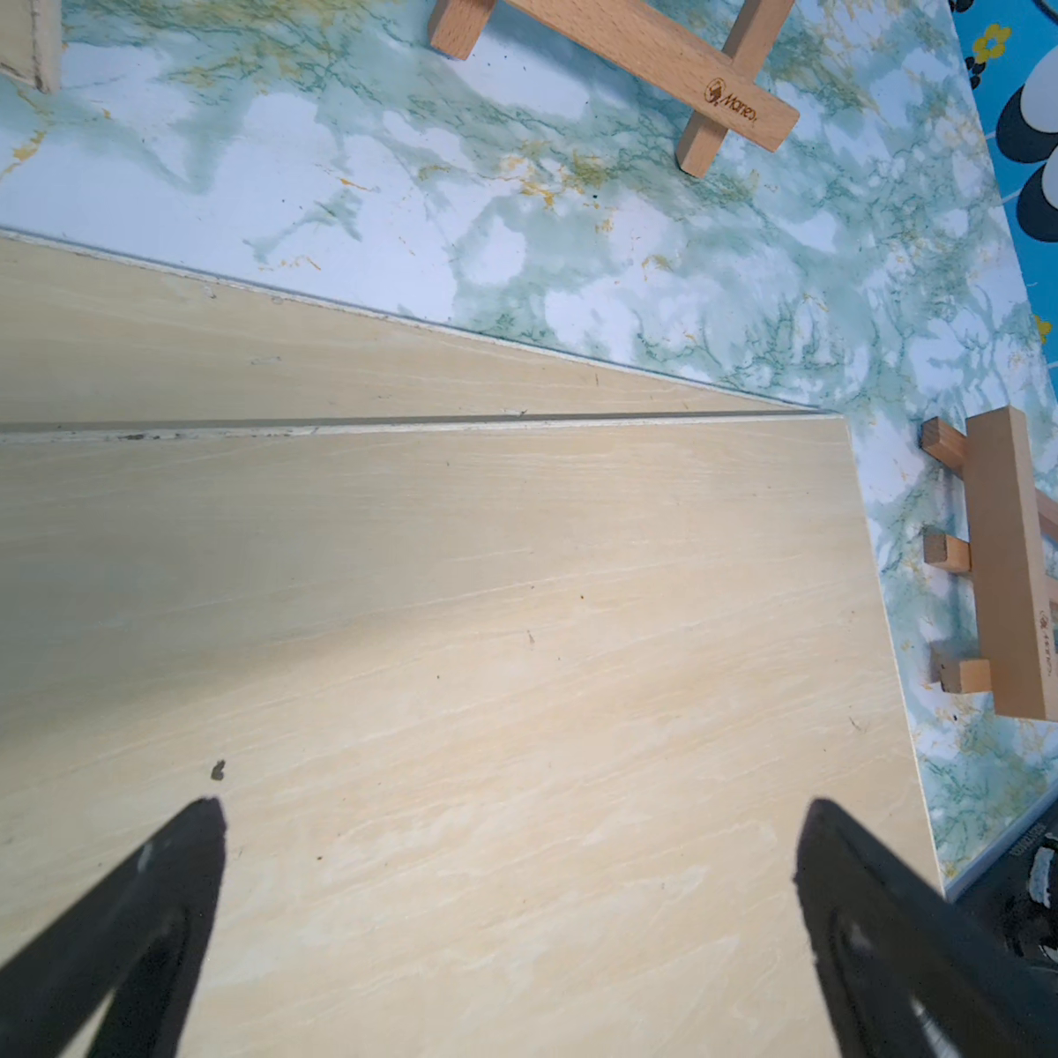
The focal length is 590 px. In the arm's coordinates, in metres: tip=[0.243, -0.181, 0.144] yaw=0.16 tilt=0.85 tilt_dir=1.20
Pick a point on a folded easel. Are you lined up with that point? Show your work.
Folded easel: pixel (1006, 568)
Spot straight below the gripper: (320, 739)
Error right in the image ≈ 0.428 m
Error up in the image ≈ 0.074 m
Image right, in the arm's axes = (cos(yaw), sin(yaw)) = (cos(0.16), sin(0.16)) = (0.987, 0.159)
Image up, in the arm's axes = (-sin(yaw), cos(yaw)) = (-0.159, 0.987)
Move = error right * image right + error up * image up = 0.428 * (0.987, 0.159) + 0.074 * (-0.159, 0.987) = (0.411, 0.141) m
Target = tip + move = (0.243, -0.181) + (0.411, 0.141) = (0.654, -0.040) m
Length of the move = sqrt(0.411^2 + 0.141^2) = 0.435 m
Lined up (within 0.02 m)? 0.435 >= 0.02, so no
